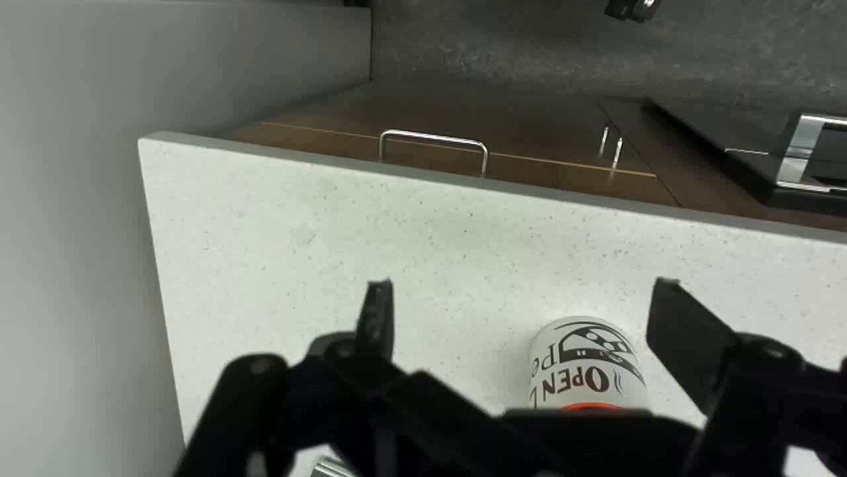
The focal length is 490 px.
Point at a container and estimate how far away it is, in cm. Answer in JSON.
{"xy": [585, 364], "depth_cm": 32.6}
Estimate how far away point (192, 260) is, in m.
0.436
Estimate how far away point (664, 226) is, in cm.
33.9
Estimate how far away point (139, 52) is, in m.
0.461
